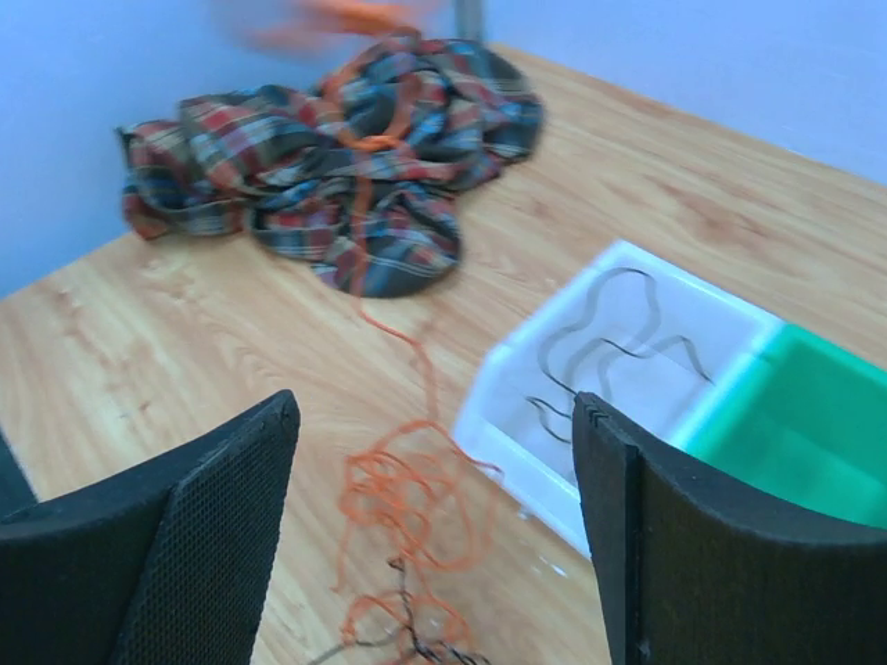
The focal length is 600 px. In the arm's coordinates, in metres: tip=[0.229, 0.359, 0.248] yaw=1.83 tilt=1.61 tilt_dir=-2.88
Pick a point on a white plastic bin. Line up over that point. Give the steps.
White plastic bin: at (654, 387)
Going straight down, the gripper lands at: (475, 659)
Gap right in the image ≈ 0.132 m
Gap up in the image ≈ 0.174 m
Image right, in the arm's axes = (cos(yaw), sin(yaw)) = (cos(1.83), sin(1.83)) = (-0.256, 0.967)
Image up, in the arm's axes = (-sin(yaw), cos(yaw)) = (-0.967, -0.256)
Move = gap right × image right + gap up × image up = 0.132 × (-0.256, 0.967) + 0.174 × (-0.967, -0.256) = (-0.202, 0.083) m
Goal = tip + move = (0.229, 0.359) + (-0.202, 0.083) = (0.027, 0.442) m
Length of the move = √((-0.202)² + 0.083²) = 0.218 m
Lined up to begin with (within 0.02 m)? 0.218 ≥ 0.02, so no
